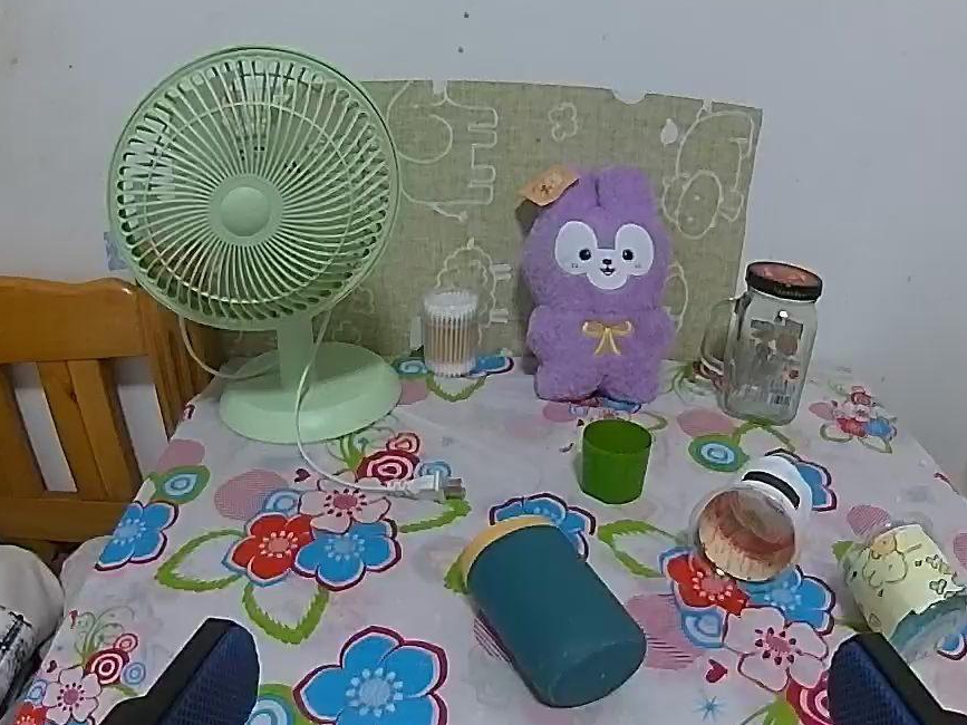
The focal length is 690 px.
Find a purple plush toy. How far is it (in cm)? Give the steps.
Pixel: (597, 248)
Opposite edges: (592, 172), (601, 392)
Size in pixels = √((601 - 592)² + (392 - 172)²) = 220 px
Physical size ≈ 21.1 cm
Depth = focal length × physical size / size in pixels = 690 × 21.1 / 220 = 66.2 cm
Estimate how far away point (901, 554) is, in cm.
37.2
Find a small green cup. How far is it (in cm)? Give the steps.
Pixel: (616, 450)
Opposite edges: (607, 503), (619, 420)
Size in pixels = √((619 - 607)² + (503 - 420)²) = 84 px
Physical size ≈ 6.5 cm
Depth = focal length × physical size / size in pixels = 690 × 6.5 / 84 = 53.4 cm
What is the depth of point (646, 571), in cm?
44.1
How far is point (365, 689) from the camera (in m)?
0.353
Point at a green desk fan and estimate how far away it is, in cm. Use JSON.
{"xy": [255, 177], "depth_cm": 40.9}
